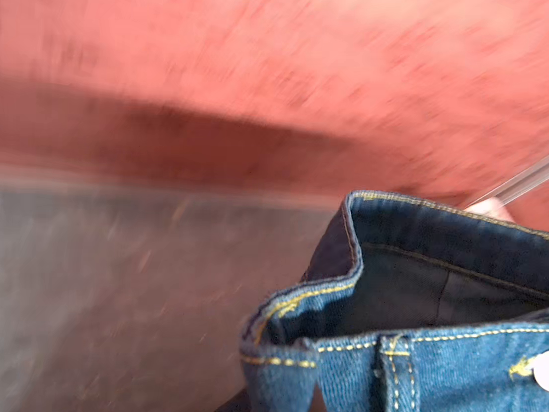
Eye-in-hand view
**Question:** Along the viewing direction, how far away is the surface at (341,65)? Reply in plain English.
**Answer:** The camera depth at the surface at (341,65) is 36.5cm.

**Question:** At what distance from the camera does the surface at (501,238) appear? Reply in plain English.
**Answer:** The z-distance from the camera to the surface at (501,238) is 21.8cm.

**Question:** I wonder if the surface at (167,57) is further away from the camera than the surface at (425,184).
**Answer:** No

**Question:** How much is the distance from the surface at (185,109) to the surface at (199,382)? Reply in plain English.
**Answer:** The estimated distance from the surface at (199,382) to the surface at (185,109) is 28.6cm.

